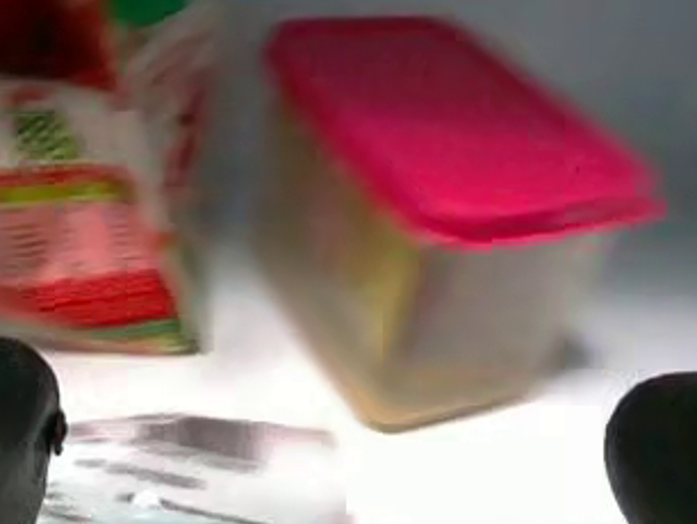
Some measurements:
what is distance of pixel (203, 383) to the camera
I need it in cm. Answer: 20.9 cm
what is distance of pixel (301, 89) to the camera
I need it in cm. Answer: 19.4 cm
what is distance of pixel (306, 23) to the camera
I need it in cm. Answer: 21.1 cm
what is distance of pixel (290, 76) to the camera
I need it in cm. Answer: 19.7 cm
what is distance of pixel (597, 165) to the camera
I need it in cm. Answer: 19.4 cm
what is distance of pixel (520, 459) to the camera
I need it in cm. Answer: 21.4 cm
